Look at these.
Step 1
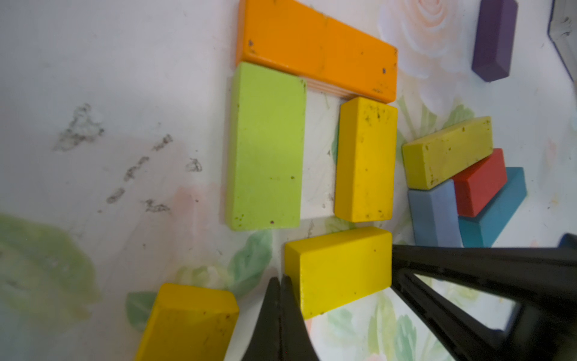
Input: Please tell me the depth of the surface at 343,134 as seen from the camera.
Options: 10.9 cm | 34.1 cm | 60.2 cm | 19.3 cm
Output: 10.9 cm
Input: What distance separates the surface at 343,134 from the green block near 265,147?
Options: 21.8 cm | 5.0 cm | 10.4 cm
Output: 5.0 cm
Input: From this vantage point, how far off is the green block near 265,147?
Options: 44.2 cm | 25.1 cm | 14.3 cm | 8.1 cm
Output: 8.1 cm
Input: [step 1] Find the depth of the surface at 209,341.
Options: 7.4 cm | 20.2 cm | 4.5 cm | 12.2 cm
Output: 7.4 cm
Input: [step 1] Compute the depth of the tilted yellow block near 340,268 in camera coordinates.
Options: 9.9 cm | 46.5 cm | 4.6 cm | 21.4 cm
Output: 9.9 cm
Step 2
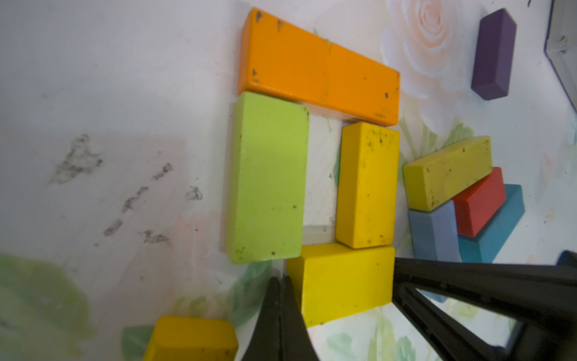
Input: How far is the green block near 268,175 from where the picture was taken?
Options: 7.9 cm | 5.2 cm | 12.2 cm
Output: 7.9 cm
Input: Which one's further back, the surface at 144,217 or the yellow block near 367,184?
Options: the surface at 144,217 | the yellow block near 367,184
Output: the yellow block near 367,184
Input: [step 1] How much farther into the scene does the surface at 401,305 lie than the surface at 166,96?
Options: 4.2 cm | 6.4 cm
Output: 6.4 cm
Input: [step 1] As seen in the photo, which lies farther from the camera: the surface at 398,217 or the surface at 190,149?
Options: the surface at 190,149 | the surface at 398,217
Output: the surface at 398,217
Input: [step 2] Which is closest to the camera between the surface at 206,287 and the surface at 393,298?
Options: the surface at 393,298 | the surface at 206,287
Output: the surface at 206,287
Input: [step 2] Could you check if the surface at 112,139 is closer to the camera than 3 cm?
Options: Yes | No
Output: No
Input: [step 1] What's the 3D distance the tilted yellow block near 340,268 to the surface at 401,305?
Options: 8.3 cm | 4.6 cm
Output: 8.3 cm
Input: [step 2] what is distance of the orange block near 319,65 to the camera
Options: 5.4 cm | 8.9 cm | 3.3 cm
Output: 8.9 cm
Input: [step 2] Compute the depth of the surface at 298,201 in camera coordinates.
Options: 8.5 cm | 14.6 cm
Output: 8.5 cm
